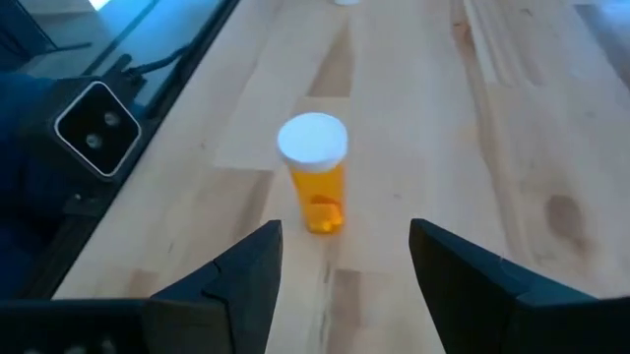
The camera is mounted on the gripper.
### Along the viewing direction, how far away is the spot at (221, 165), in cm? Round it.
20 centimeters

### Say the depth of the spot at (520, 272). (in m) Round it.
0.07 meters

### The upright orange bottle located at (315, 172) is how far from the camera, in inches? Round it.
5 inches

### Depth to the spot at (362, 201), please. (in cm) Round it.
18 centimeters

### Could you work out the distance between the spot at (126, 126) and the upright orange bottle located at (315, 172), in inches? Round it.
6 inches

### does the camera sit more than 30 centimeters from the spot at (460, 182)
No

